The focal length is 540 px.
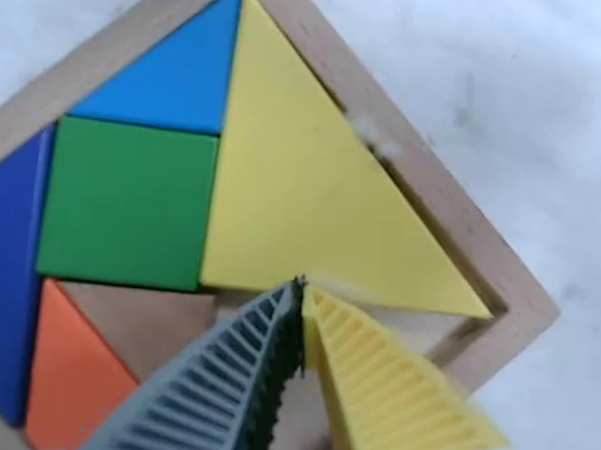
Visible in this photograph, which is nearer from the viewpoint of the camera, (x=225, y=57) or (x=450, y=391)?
(x=450, y=391)

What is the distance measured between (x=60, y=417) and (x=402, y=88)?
0.365ft

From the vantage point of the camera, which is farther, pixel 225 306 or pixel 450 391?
pixel 225 306

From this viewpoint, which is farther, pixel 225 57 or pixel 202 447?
pixel 225 57

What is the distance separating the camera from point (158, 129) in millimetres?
124

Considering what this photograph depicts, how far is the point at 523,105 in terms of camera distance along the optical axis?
0.136m

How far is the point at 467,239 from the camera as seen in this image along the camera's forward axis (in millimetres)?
127

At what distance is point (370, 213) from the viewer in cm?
12.6

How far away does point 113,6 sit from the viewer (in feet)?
0.440

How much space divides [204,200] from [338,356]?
0.155ft

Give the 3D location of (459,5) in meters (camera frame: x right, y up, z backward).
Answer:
(0.041, 0.057, -0.136)

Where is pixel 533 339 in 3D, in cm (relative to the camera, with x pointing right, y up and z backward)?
(5.6, -2.7, -12.7)

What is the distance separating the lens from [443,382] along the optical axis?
0.312 ft

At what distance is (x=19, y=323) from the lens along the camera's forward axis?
12.3cm

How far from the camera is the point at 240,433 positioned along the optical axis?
86 mm

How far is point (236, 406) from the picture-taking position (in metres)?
0.092

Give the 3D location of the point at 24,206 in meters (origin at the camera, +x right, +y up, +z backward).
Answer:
(-0.061, 0.004, -0.123)

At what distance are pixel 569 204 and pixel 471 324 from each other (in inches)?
1.62

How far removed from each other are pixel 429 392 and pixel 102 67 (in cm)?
9.8

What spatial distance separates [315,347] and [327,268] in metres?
0.020

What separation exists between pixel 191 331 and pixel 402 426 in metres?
0.056
